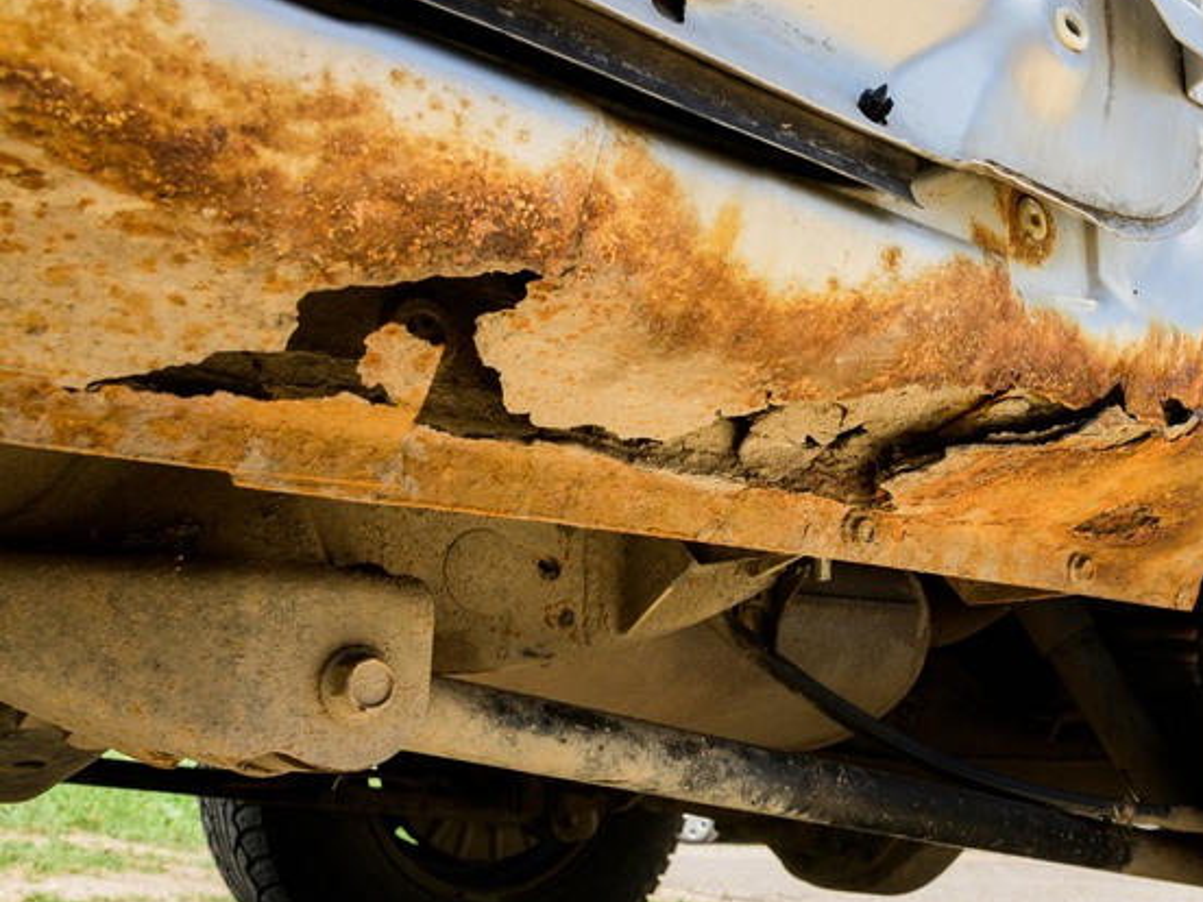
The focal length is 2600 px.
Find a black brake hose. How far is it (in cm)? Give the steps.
Location: (912, 746)
Edges: (733, 641), (1121, 820)
Apparent size = sqrt((1121 - 733)**2 + (820 - 641)**2) = 427 px
True size ~ 25.0 cm
Depth = focal length * true size / apparent size = 2600 * 25.0 / 427 = 152.2 cm
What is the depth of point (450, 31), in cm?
98.2
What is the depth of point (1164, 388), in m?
1.202
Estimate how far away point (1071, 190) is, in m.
1.152
